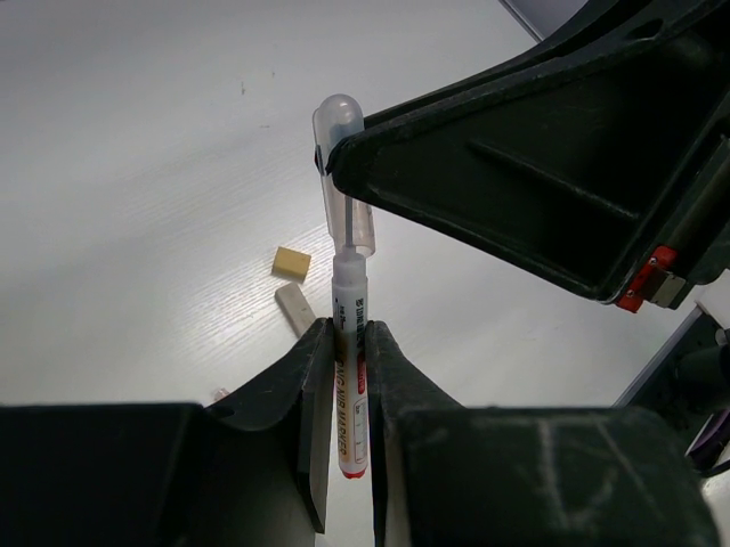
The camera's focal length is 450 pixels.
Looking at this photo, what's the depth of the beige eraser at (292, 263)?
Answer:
~41.2 cm
